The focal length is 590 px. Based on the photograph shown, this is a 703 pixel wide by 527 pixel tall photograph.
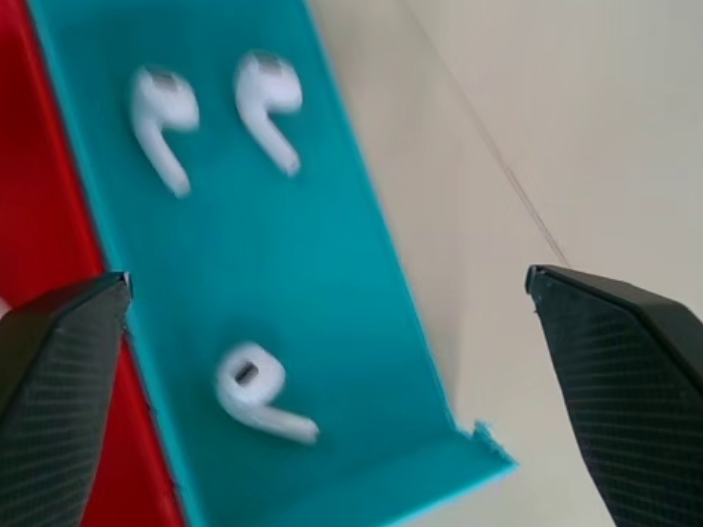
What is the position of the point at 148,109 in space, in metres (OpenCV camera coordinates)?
(-0.066, -0.050, 0.184)

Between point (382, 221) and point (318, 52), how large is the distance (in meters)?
0.069

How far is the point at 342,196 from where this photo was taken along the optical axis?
0.219 metres

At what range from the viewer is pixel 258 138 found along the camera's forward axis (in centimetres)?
20.6

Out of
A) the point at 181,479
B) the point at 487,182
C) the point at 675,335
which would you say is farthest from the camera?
the point at 487,182

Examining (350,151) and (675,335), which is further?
(350,151)

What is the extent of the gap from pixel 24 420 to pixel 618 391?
71 mm

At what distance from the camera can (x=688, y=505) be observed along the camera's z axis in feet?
0.224

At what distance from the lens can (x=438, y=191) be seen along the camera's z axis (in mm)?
236

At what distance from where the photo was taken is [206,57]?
20.9 cm

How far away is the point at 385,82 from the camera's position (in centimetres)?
23.5

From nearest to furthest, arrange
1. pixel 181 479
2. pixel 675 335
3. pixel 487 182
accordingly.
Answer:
pixel 675 335 → pixel 181 479 → pixel 487 182

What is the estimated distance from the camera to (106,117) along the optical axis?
19.2 centimetres

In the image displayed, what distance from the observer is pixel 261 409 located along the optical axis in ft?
0.611

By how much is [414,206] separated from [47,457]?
0.183m

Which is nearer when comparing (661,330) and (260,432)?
(661,330)

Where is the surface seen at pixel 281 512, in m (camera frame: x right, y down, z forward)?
(-0.022, 0.078, 0.186)

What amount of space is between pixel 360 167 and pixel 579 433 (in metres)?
0.150

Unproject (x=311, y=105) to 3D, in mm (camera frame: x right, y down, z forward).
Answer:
(-15, -60, 219)

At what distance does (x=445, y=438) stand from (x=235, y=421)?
0.240 ft

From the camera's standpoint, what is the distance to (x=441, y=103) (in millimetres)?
240

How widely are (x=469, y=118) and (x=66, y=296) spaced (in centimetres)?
19.5
